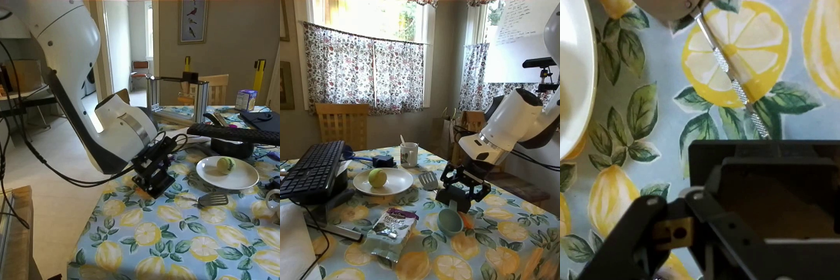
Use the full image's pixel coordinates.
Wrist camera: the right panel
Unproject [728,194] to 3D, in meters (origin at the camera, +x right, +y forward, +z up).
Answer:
(0.013, 0.131, -0.025)

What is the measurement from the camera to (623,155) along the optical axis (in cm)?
27.3

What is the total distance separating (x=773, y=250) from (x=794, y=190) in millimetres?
52

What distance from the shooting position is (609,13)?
0.825 feet

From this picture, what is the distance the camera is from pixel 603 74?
0.268 m

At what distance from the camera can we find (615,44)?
0.836 feet

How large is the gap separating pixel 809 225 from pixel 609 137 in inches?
8.10

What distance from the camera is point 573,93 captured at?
27.9 centimetres

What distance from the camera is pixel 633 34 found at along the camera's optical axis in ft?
0.798

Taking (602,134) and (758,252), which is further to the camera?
(602,134)

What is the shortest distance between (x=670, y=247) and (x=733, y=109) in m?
0.120

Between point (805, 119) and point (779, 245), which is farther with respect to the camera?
point (805, 119)

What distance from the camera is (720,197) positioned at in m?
0.130

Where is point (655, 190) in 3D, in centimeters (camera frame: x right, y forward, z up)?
(-4.1, 26.2, -4.7)

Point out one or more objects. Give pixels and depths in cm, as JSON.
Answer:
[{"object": "dark block", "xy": [707, 161], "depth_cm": 16.8}]

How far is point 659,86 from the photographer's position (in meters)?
0.240

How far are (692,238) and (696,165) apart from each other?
5.8 centimetres
